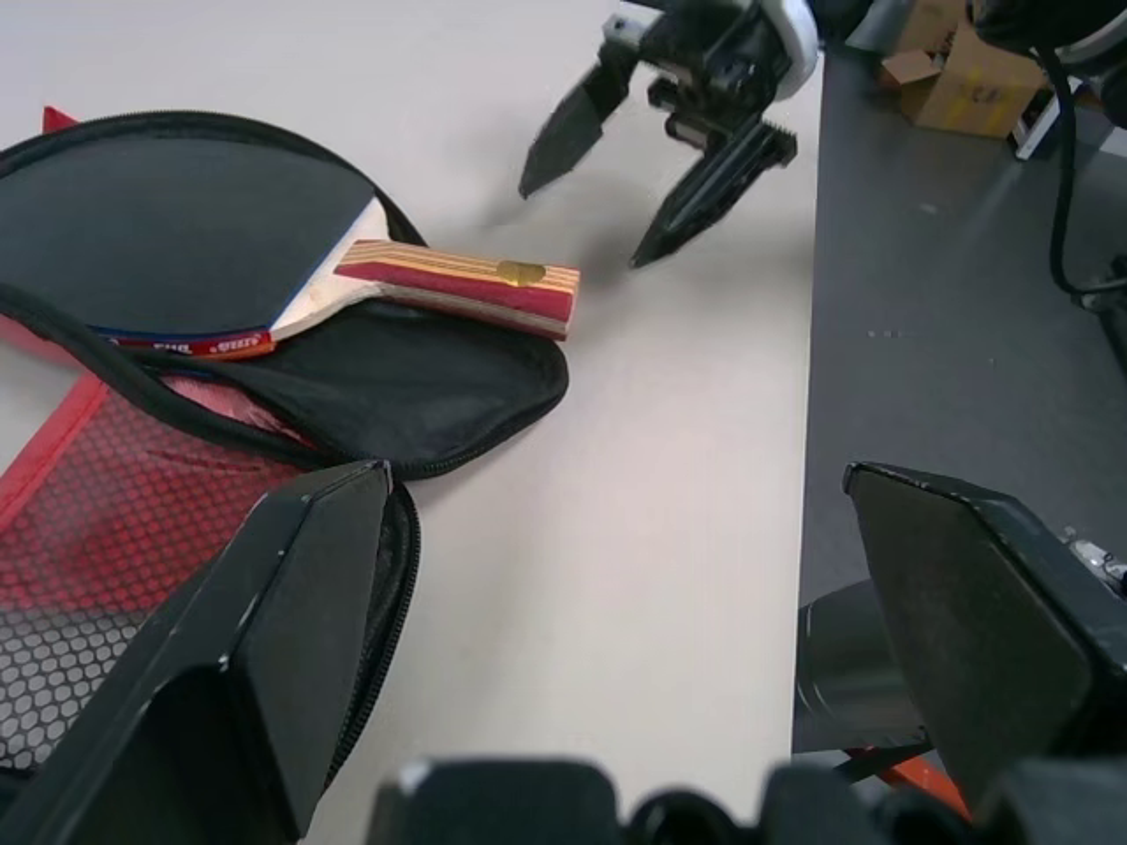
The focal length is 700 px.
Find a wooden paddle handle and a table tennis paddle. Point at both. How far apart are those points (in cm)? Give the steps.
Wooden paddle handle: pixel (530, 298), depth ≈ 27.4 cm
Table tennis paddle: pixel (185, 238), depth ≈ 29.0 cm
Offset across the image ≈ 15.0 cm
Depth offset = 29.0 − 27.4 = 1.6 cm
Distance = √(offset across the image² + depth offset²) = √(15.0² + 1.6²) = 15.1 cm
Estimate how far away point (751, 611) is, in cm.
23.4
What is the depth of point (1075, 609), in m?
0.062
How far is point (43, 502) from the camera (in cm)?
19.8
